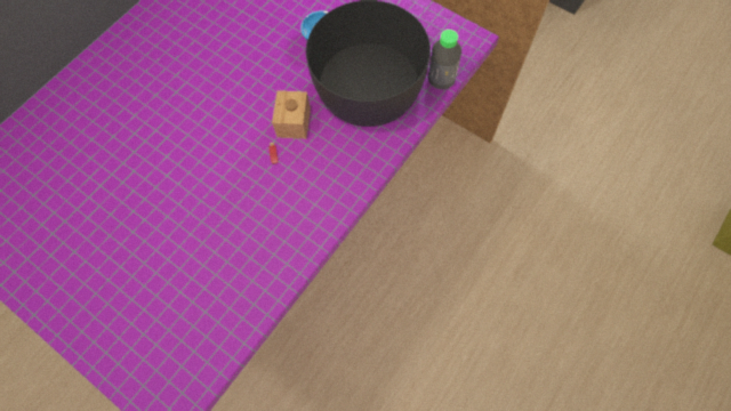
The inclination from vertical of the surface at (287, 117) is 87°.
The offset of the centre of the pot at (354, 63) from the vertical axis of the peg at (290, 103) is 6.6 in.
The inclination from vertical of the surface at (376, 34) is 13°.
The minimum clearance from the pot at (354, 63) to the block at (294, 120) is 0.7 in.
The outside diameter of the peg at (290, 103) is 0.9 in.
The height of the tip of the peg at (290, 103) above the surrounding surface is 0.3 in.
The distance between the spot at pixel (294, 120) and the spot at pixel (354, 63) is 8.0 in.
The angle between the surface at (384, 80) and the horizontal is 0°.
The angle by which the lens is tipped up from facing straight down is 22°.
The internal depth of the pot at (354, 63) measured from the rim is 4.2 in.
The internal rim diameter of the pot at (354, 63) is 8.8 in.
